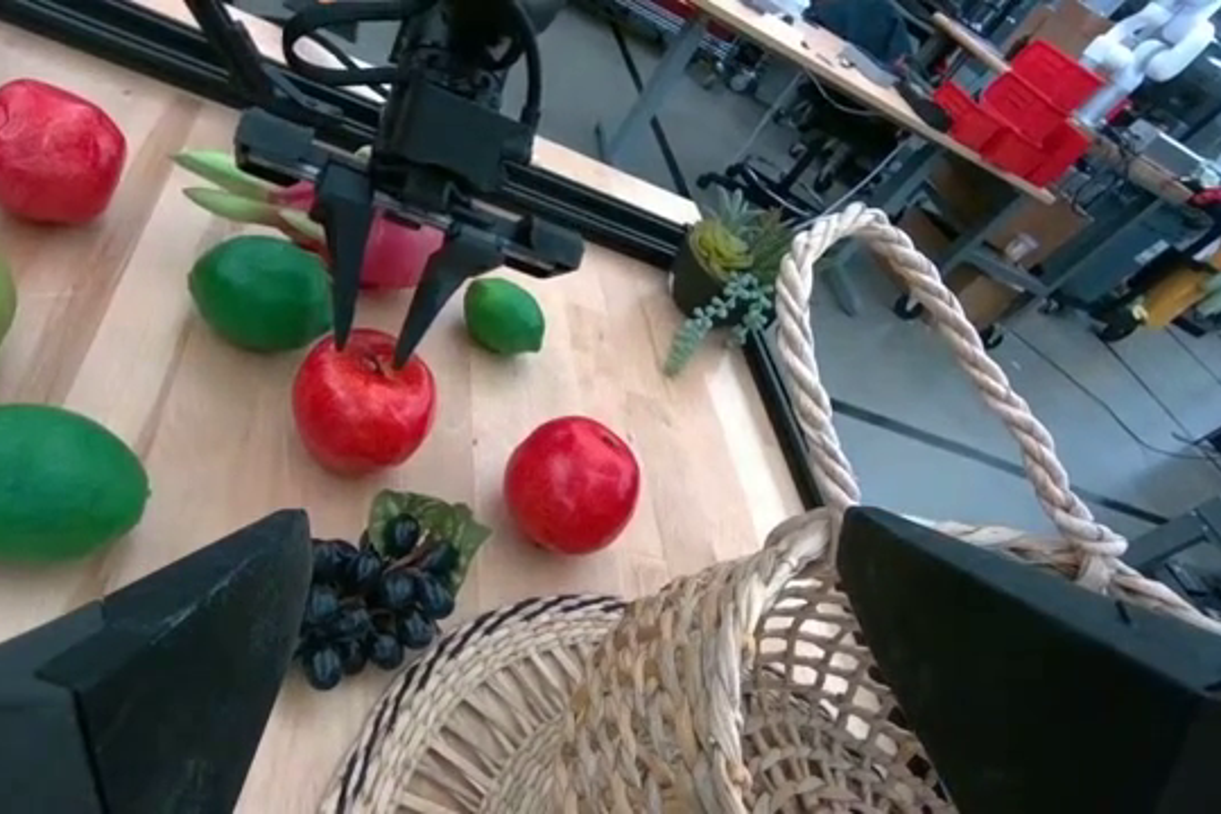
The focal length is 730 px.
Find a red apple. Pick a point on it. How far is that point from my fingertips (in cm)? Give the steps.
Where the fingertips would meet: at (573, 535), depth ≈ 10.9 cm
Red apple: at (360, 396), depth ≈ 37.8 cm
Forward = object depth − fingertip depth = 37.8 − 10.9 = 26.9 cm
Right of the fingertips ≈ -8.4 cm
Down from the fingertips ≈ -2.6 cm
Distance = √(forward² + right² + down²) = √(26.9² + (-8.4)² + (-2.6)²) = 28.3 cm
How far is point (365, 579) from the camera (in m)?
0.34
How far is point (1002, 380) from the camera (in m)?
0.27
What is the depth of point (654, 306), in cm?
70.6
